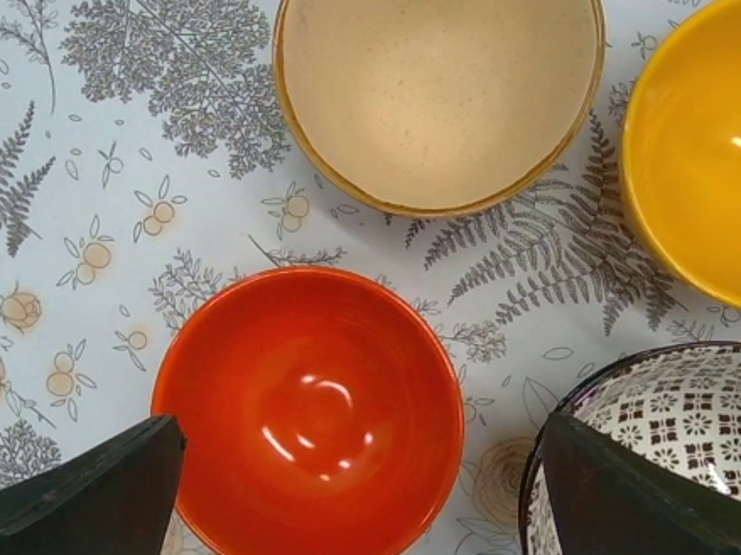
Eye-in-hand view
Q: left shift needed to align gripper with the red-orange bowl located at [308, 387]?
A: yes
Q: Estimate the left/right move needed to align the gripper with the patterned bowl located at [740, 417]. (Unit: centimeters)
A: 13.4 right
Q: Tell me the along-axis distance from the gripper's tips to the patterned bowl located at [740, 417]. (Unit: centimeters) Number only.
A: 5.0
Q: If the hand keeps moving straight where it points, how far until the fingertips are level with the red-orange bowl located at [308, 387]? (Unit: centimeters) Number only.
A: 8.0
